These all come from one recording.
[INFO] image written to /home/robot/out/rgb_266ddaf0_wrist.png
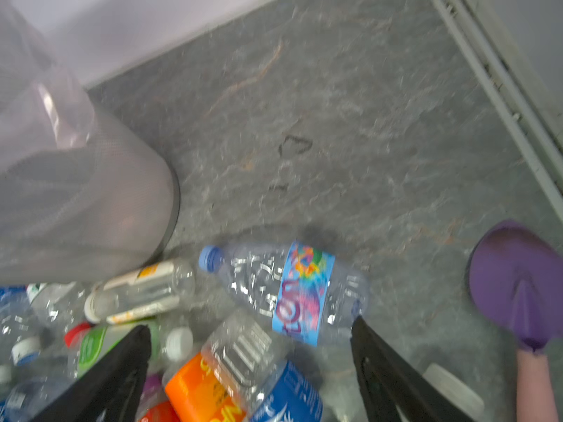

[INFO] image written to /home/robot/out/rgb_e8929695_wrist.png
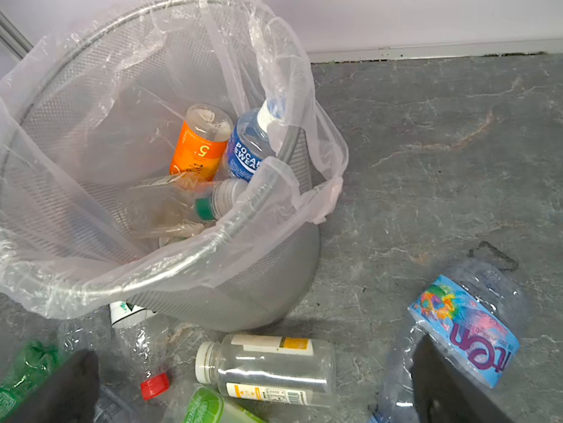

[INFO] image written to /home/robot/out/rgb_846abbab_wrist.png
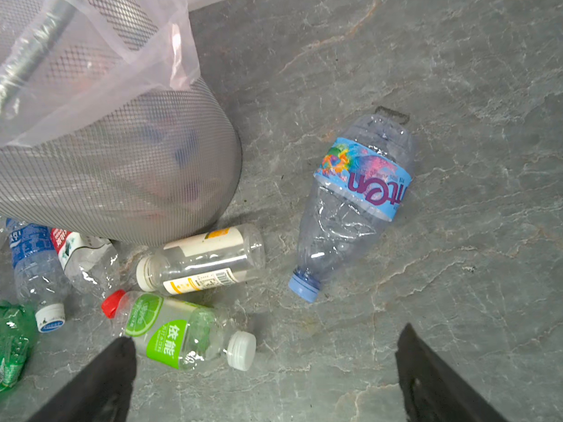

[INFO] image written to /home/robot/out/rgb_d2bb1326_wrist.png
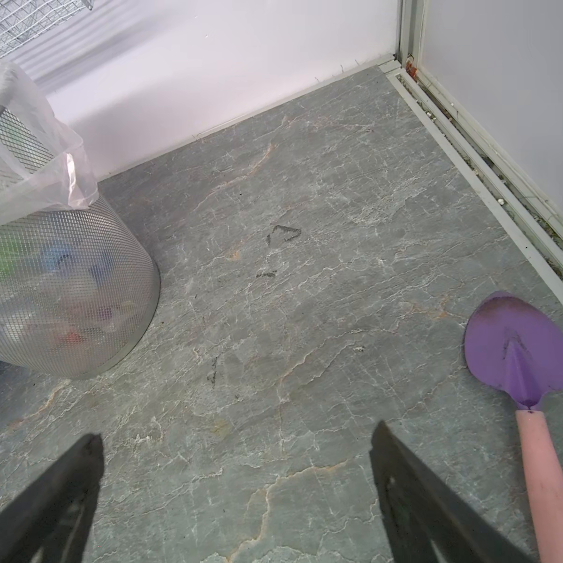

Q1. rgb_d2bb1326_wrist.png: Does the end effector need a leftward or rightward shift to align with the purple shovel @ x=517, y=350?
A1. right

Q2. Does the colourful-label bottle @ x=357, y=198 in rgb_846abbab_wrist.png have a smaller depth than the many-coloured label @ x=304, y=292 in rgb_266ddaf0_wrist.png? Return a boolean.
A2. false

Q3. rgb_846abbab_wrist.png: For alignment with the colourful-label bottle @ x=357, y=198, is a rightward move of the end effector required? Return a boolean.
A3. true

